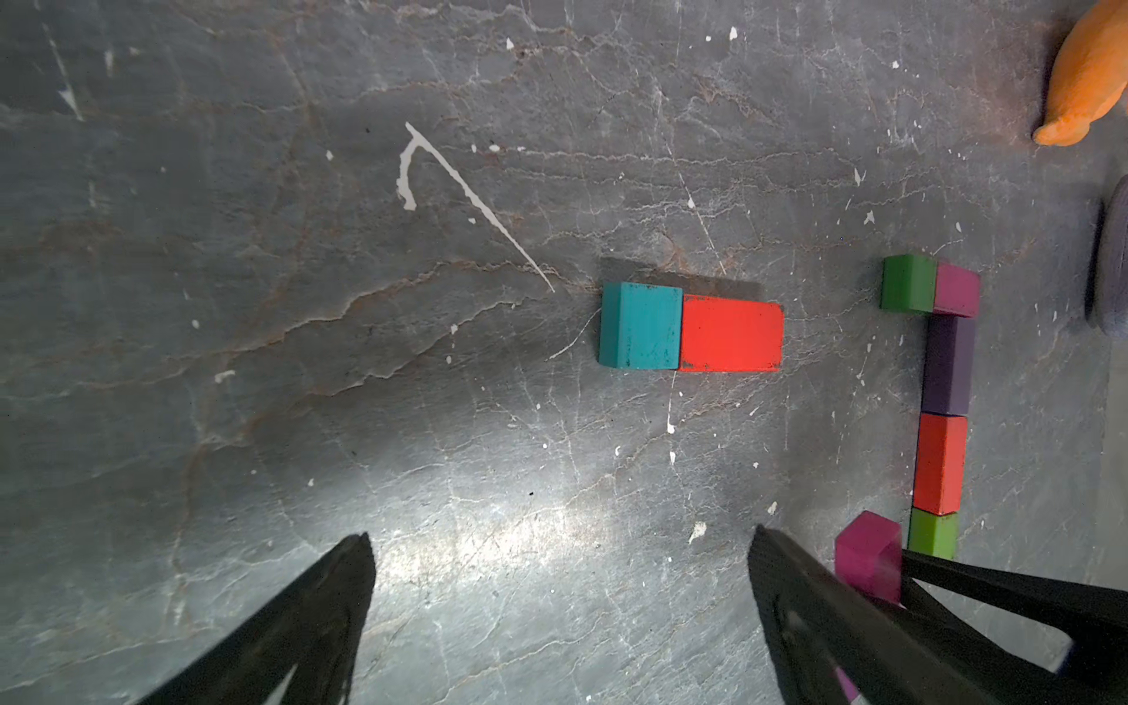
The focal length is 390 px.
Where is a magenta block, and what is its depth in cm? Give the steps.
Pixel: (867, 564)
Endpoints: (834, 555), (901, 559)
Size in the image = √((901 - 834)² + (559 - 555)²) = 67 px
Actual size ≈ 2.8 cm
Distance = focal length × actual size / size in the image = 390 × 2.8 / 67 = 16.3 cm
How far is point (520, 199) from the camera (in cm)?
14.2
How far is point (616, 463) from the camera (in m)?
0.165
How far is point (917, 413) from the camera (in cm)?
26.7
